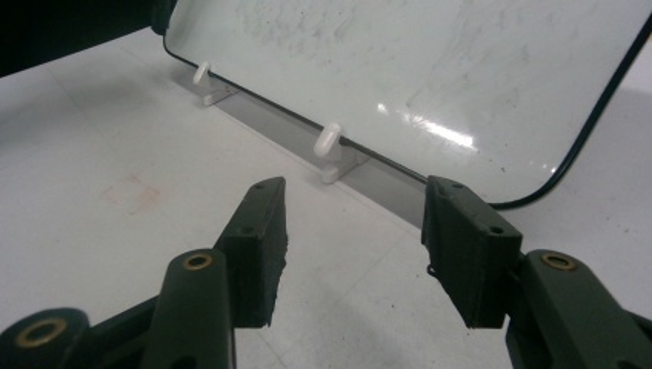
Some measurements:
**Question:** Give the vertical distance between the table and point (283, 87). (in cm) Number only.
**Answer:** 3.9

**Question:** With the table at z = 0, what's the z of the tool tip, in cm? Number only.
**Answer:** 7.2

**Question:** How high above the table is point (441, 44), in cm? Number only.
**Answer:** 7.5

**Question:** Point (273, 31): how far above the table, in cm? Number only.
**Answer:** 6.3

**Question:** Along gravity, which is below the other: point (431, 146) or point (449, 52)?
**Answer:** point (431, 146)

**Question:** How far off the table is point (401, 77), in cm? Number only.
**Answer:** 6.0

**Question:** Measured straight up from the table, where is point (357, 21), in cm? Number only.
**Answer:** 7.7

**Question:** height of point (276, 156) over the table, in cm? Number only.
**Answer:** 0.0

